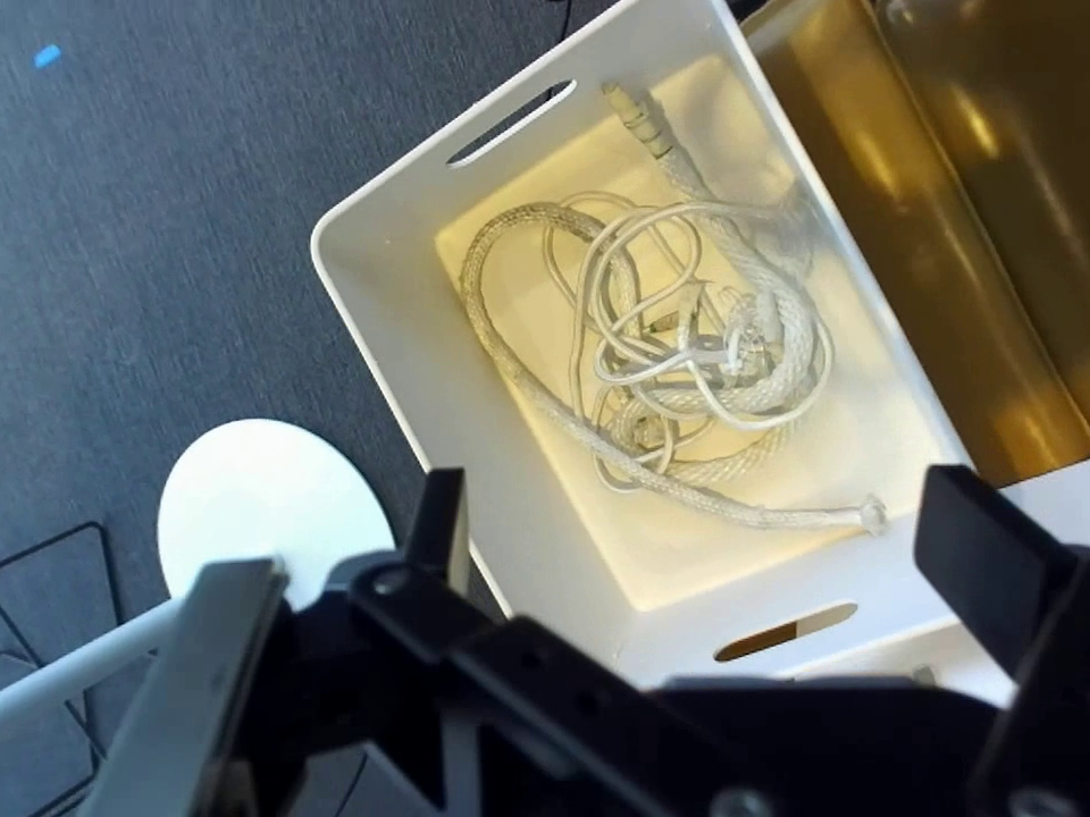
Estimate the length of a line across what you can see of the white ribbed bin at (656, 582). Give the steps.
Physical size ~ 37.6 cm
Opposite edges: (496, 91), (805, 663)
Size in the image = sqrt((805 - 496)**2 + (663 - 91)**2) = 650 px
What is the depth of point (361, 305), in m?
0.556
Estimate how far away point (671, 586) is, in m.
0.667
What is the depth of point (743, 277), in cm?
59.6
